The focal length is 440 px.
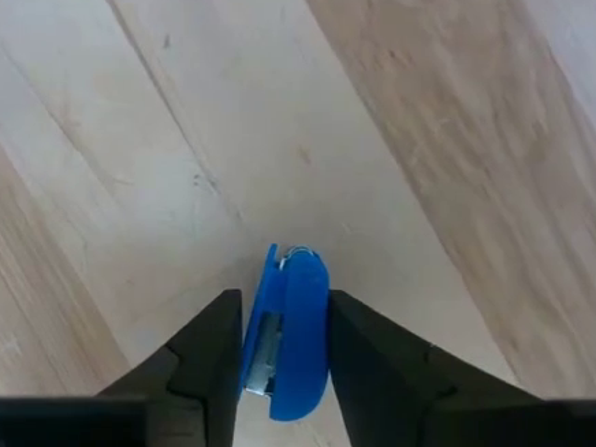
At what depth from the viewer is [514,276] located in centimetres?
12.0

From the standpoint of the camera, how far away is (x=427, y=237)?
11.8 cm

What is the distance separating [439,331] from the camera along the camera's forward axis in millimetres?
120

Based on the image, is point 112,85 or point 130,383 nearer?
point 130,383

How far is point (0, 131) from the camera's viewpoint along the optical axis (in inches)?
4.27

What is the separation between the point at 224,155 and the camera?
0.372 feet

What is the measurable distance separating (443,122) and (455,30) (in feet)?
0.075

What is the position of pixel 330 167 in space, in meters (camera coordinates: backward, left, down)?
(-0.116, -0.008, -0.014)

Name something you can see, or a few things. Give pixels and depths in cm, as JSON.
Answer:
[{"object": "small blue plastic stapler", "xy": [285, 328], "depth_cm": 9.6}]

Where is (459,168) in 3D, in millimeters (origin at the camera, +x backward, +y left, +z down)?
(-118, -41, -14)

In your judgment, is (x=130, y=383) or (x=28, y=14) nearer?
(x=130, y=383)

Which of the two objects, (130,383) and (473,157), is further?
(473,157)

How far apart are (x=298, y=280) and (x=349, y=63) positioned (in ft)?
0.187

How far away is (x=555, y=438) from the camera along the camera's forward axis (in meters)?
0.041

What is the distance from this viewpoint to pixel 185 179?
0.113 meters

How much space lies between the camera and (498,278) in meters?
0.120

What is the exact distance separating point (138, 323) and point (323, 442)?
0.059 metres

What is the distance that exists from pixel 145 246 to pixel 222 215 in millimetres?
22
